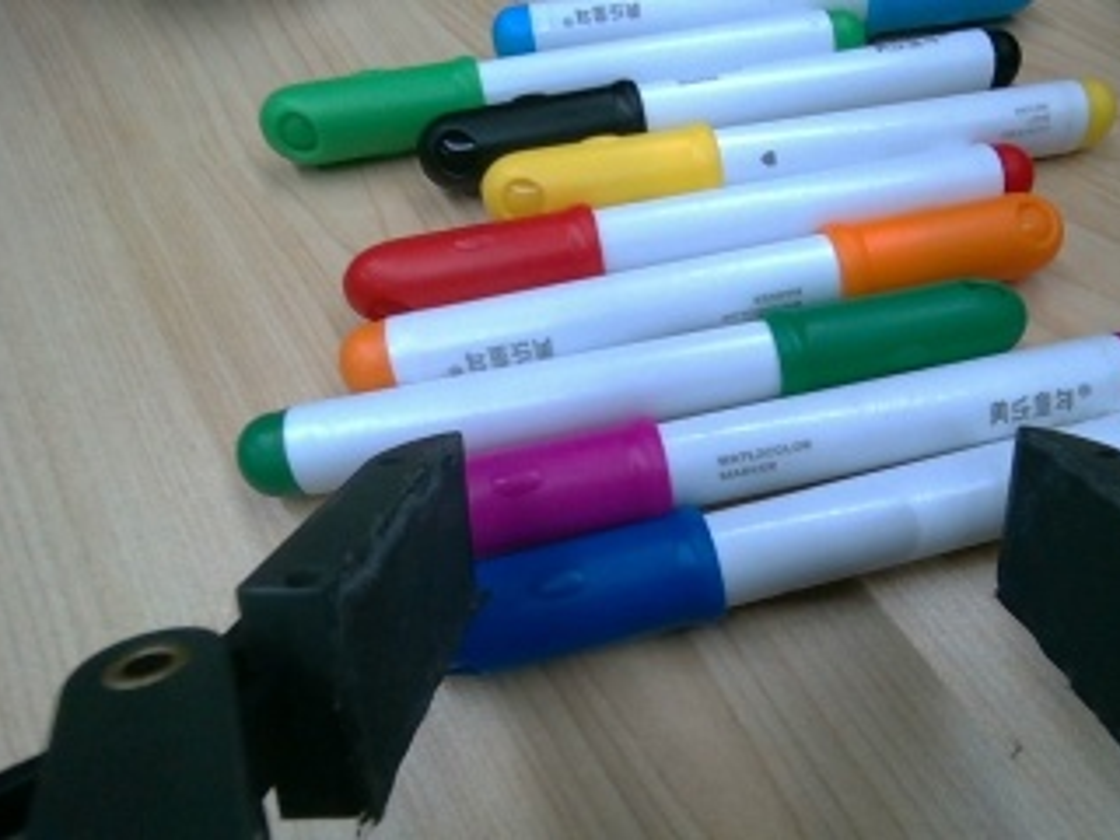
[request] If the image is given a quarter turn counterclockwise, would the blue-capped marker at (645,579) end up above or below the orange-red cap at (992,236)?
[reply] below
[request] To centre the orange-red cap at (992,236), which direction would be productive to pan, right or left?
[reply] right
